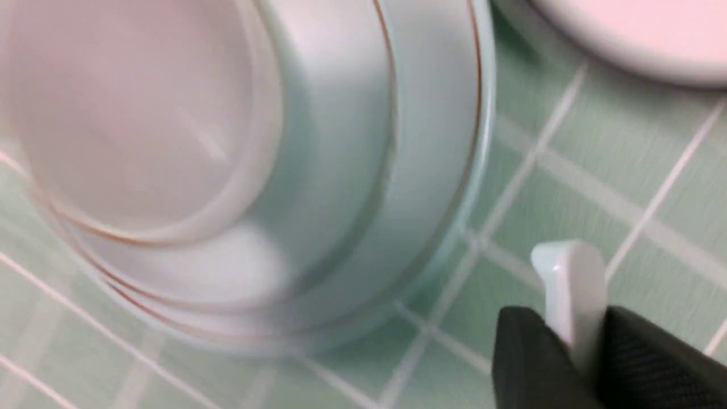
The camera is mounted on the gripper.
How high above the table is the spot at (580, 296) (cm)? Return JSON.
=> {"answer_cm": 9.7}
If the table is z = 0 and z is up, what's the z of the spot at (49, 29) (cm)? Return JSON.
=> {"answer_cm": 1.6}
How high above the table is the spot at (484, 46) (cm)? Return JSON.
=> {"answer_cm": 2.3}
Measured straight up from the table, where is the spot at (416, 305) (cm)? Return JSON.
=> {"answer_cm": 0.0}
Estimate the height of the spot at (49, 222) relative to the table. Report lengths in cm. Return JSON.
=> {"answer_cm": 0.0}
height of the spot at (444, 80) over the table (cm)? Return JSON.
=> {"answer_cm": 1.9}
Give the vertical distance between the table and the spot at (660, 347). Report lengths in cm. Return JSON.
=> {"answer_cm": 11.0}
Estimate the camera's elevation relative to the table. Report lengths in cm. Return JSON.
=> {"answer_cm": 20.6}
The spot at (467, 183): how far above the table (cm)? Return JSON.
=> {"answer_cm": 1.9}
